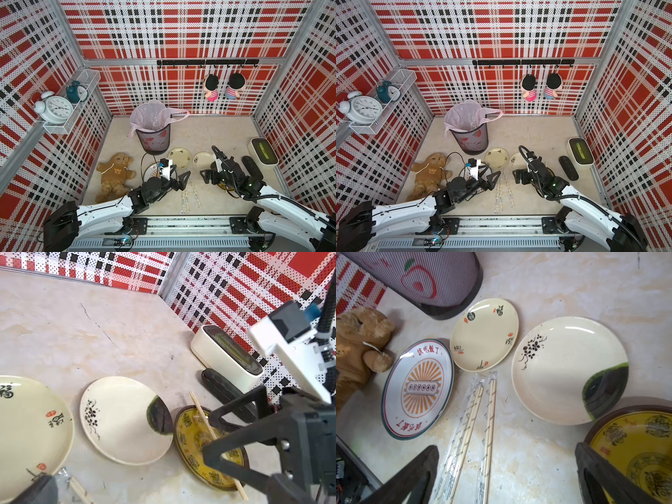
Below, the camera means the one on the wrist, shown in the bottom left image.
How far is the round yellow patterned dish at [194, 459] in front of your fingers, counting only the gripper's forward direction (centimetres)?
18.6 cm.
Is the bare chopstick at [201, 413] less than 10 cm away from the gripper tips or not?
No.
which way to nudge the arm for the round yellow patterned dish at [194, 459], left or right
Right.
